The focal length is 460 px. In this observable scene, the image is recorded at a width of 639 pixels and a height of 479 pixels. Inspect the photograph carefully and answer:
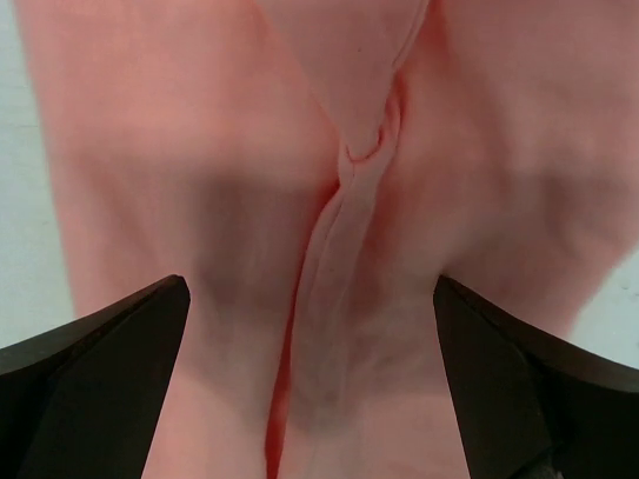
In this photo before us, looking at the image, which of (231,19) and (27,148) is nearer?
(231,19)

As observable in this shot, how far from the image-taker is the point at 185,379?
0.19 meters

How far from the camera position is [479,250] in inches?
5.99

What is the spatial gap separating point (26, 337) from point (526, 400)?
0.19 m

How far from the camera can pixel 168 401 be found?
20.0 centimetres

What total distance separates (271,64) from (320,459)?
0.16m

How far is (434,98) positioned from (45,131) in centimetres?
12.1

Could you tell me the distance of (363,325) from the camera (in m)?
0.17

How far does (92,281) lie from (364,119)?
11.5 cm

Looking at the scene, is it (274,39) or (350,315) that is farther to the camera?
(350,315)

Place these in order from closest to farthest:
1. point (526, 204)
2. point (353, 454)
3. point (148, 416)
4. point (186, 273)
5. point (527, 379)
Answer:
point (527, 379), point (148, 416), point (526, 204), point (186, 273), point (353, 454)

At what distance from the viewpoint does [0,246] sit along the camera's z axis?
0.17 m

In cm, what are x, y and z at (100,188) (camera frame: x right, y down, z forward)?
(-7.2, -1.7, 15.3)

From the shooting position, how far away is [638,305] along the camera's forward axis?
16.0cm

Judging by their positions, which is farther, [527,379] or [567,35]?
[567,35]

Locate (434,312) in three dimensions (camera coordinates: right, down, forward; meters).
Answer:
(0.039, 0.025, 0.156)

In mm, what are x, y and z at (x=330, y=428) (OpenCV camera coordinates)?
(4, 80, 194)

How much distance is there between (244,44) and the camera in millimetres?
132

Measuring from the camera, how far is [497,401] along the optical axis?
0.318ft

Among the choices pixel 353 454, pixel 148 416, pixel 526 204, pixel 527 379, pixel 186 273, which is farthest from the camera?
pixel 353 454

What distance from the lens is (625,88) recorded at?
12.8cm

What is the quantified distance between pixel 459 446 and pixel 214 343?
113 mm

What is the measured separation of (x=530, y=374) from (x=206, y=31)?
11.9 cm
